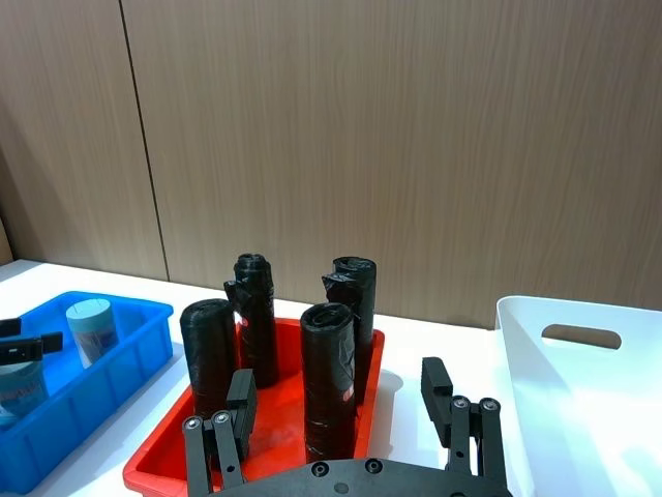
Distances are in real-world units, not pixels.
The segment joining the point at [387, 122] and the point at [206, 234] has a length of 35.2 cm.
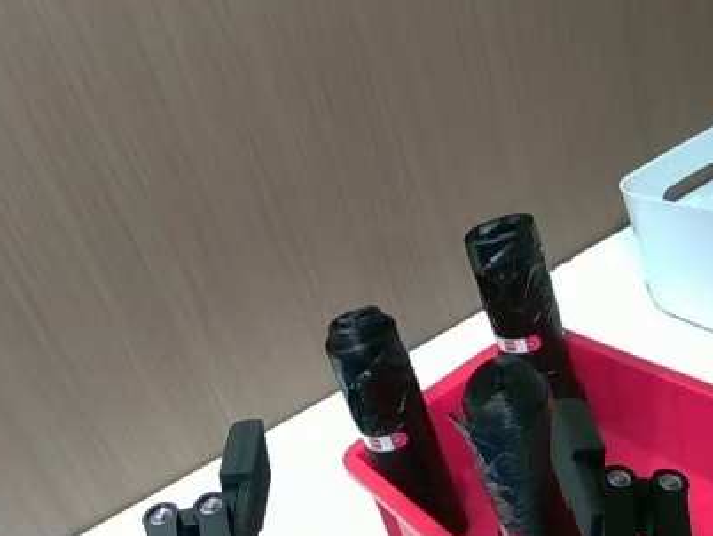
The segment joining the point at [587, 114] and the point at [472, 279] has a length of 20.0 cm.
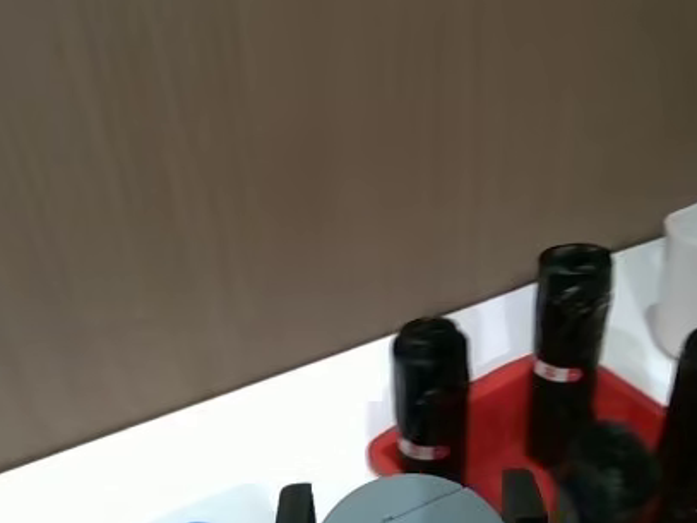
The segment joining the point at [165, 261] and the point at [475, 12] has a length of 29.1 cm.
